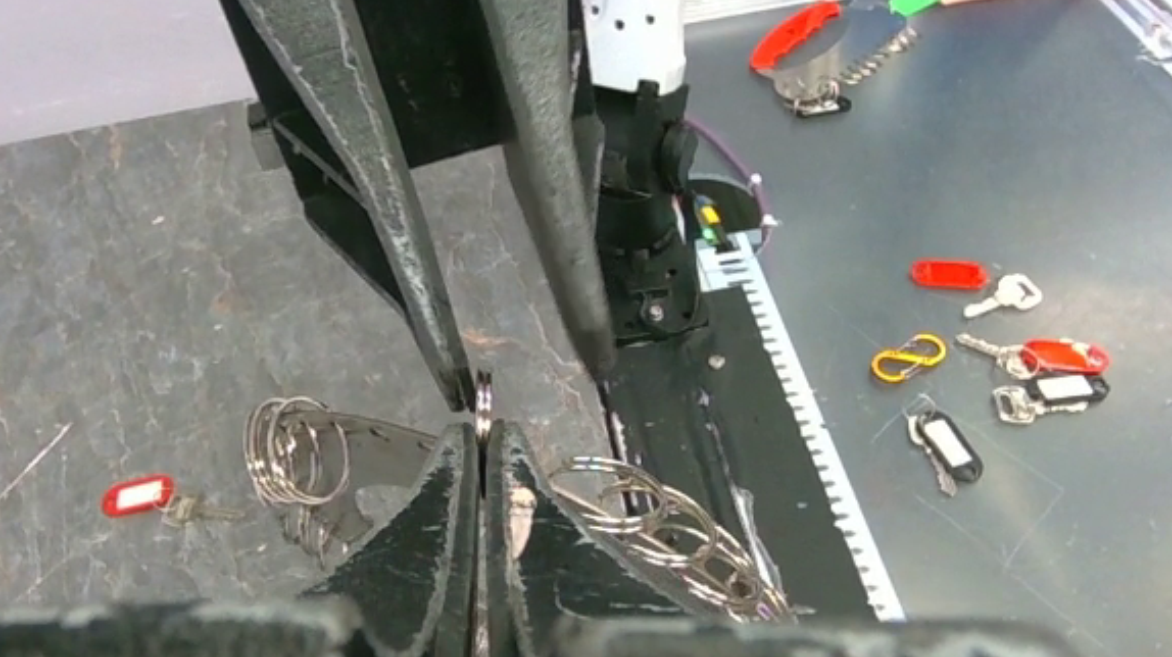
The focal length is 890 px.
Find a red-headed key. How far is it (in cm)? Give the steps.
Pixel: (940, 274)
Endpoints: (909, 275), (987, 275)
Apparent span = 987 - 909 = 78 px
Real span ≈ 5.1 cm
Distance = focal length × real span / apparent span = 890 × 5.1 / 78 = 58.2 cm
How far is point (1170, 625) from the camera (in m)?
0.450
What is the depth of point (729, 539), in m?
0.498
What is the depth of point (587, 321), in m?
0.147
